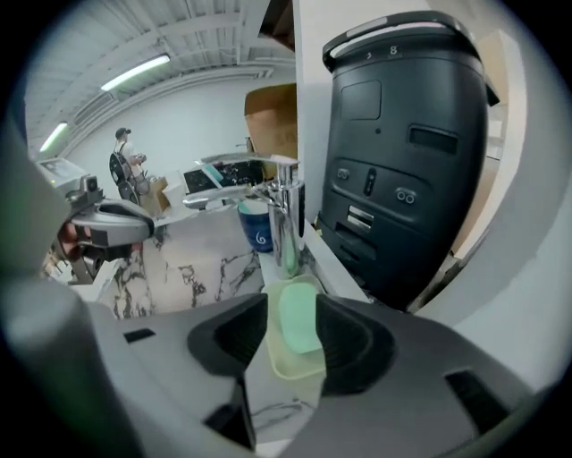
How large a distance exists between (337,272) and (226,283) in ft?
1.008

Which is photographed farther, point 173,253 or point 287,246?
point 173,253

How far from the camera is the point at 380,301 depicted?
45.4 centimetres

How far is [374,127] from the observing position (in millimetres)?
293

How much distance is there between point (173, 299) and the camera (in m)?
0.277

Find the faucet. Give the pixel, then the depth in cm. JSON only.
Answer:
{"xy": [286, 224], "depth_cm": 15.3}

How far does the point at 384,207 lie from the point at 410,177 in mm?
115

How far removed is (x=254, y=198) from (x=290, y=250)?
3.20 inches

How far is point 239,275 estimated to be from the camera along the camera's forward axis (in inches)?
14.23

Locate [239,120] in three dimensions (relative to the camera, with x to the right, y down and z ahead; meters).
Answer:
(-0.531, -1.126, 1.155)

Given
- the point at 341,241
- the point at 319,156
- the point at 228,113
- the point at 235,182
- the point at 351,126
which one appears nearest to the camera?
the point at 351,126

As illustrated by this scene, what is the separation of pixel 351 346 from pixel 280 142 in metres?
1.028

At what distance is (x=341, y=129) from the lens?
39.8 cm

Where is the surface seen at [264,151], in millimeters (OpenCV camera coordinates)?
(-181, -522, 853)

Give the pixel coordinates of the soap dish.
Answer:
[295,368]

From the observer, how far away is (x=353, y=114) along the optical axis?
0.332 metres

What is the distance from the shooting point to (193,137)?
1.134m

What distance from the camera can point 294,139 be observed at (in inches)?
33.64

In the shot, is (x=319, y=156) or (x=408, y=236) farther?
(x=319, y=156)
